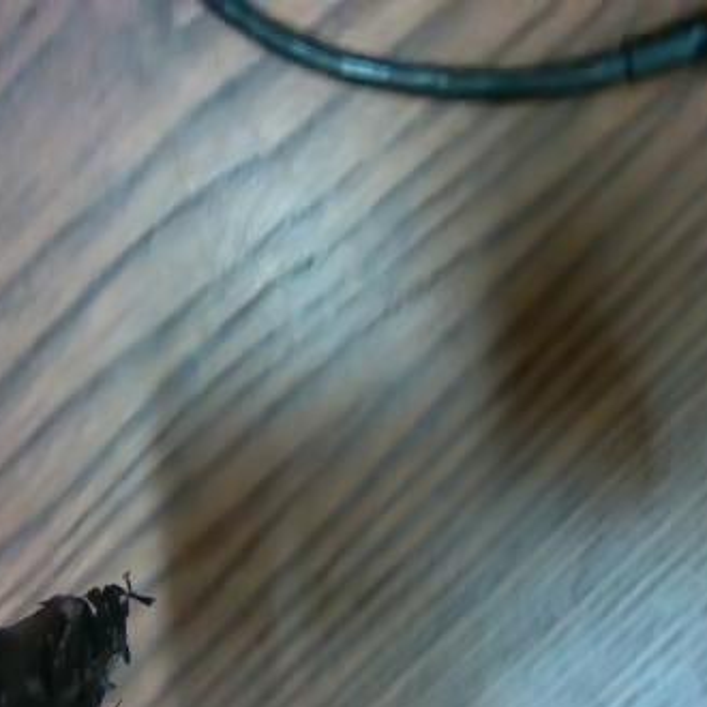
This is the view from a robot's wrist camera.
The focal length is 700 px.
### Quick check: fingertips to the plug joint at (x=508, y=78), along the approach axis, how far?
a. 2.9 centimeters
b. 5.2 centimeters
b

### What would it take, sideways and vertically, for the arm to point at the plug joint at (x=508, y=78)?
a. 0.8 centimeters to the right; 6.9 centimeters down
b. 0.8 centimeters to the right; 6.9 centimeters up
b

